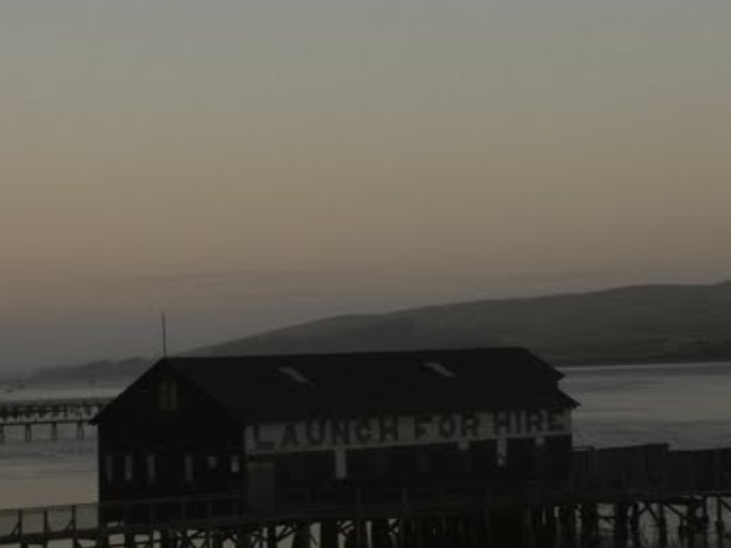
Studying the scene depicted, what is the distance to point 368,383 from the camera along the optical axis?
63392 mm

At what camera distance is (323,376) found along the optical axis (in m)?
63.2

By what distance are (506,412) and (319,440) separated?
743cm

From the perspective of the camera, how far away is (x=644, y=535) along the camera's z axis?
2728 inches

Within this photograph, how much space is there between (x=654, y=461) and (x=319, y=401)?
463 inches

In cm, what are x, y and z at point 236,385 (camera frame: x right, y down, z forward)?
(-416, 364, 6126)

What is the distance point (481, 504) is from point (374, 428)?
15.2 feet

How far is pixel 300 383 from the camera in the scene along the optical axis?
62.0m

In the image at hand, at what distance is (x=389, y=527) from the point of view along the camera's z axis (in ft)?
200

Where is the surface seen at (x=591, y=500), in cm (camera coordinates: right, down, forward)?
(761, 763, 6131)

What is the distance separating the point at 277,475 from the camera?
196 feet

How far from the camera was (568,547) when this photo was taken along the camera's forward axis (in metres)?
61.8

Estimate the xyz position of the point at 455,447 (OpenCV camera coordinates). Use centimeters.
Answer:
(315, 599, 6333)

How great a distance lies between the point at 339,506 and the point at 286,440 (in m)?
3.02

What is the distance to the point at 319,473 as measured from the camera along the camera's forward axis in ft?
199

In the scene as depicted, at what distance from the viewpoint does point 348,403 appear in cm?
6184

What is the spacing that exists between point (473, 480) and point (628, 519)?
6534 mm

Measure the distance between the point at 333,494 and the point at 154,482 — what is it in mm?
6564
